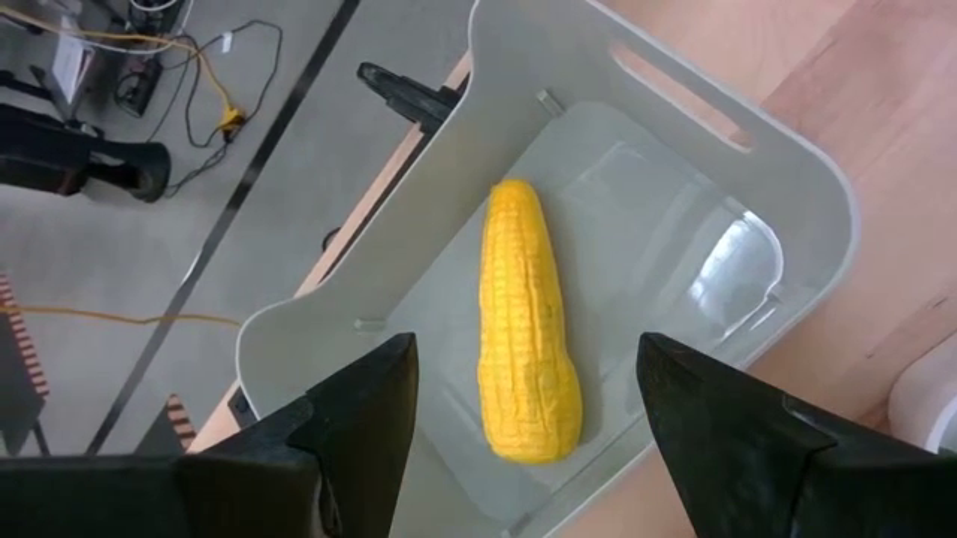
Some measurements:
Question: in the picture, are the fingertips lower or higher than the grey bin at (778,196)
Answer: Lower

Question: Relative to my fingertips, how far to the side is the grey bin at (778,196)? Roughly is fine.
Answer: Right by 8 centimeters

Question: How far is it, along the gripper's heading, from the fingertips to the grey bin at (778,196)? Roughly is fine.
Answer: 6 centimeters

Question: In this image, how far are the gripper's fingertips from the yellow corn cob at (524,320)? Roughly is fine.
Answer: 9 centimeters

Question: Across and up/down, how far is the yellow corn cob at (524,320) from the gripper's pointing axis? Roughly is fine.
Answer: Right by 1 centimeter; down by 3 centimeters

